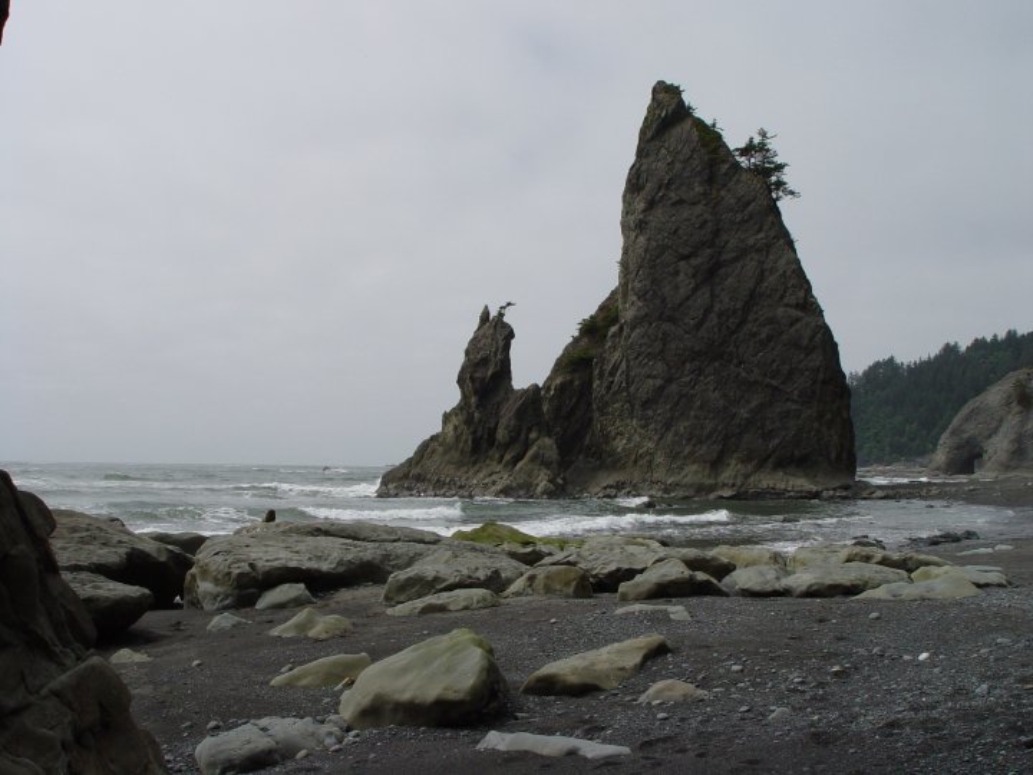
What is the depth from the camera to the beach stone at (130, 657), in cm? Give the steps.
Edge pixels: (109, 658), (151, 658)
True size across the view ≈ 35.0 cm
Size in pixels = 151 − 109 = 42 px
Focal length ≈ 870 px
Depth = focal length × true size / size in pixels = 870 × 35.0 / 42 = 725.0 cm
